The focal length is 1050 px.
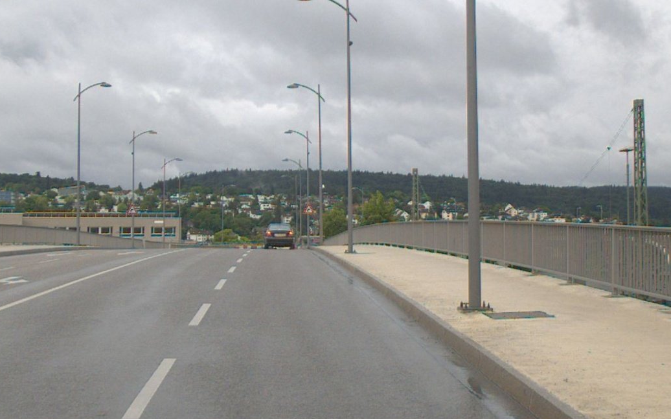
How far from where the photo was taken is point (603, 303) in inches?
501

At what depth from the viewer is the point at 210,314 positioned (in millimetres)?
13415

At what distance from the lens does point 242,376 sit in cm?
796

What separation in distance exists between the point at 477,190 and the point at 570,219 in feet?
15.4

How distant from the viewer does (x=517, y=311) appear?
12.1 metres

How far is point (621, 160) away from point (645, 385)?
187 ft

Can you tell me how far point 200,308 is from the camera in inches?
568

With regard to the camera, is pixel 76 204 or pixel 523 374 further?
pixel 76 204

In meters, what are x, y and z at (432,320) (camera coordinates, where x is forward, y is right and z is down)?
(13.11, 1.21, 1.32)

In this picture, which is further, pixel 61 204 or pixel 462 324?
pixel 61 204

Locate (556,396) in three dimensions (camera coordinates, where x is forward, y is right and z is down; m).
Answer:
(7.26, 1.52, 1.22)

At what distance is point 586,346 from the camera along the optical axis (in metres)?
8.62

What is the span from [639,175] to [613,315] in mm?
40267

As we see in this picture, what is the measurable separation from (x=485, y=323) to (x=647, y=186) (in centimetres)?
4114

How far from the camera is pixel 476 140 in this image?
545 inches

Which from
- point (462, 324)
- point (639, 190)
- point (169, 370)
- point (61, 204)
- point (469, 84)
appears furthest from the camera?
point (61, 204)

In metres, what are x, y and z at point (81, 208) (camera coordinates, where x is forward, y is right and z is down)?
(57.44, -14.01, -0.07)

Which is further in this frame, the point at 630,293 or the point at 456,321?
the point at 630,293

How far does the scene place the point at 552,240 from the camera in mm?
19276

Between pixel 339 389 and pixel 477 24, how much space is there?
756cm

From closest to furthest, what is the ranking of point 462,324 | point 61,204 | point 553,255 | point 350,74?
1. point 462,324
2. point 553,255
3. point 350,74
4. point 61,204

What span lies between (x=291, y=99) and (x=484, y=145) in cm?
4489

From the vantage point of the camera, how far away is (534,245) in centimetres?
2059
